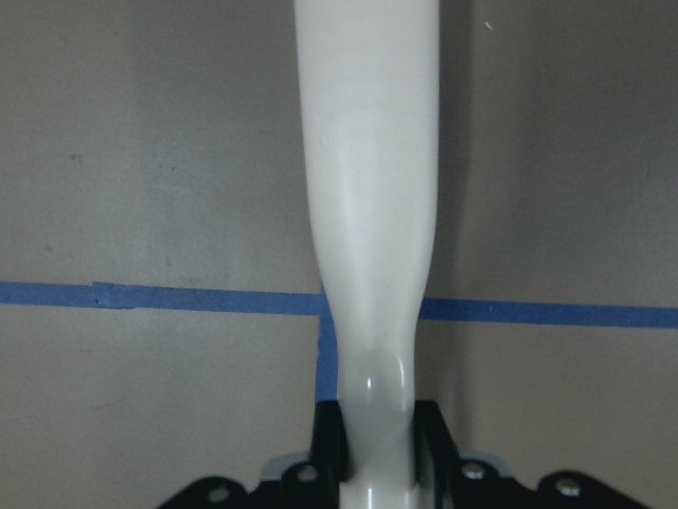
dist pixel (106, 32) to pixel (126, 381) in cm?
Answer:
14.6cm
camera to pixel (222, 353) distance pls
(Unit: cm)
Answer:
21.8cm
what depth is pixel (576, 188) at
(Unit: cm)
Answer:
20.8cm
Depth of pixel (126, 381) from the viewer in cm?
Answer:
21.9cm
Pixel (550, 416) — depth in cm?
Answer:
23.2cm
Ranking pixel (315, 34) and pixel (656, 168) by distance from the camera, which comes out farther?
Answer:
pixel (656, 168)
Pixel (576, 188) to pixel (550, 416), how far in cm?
Answer:
10.8cm
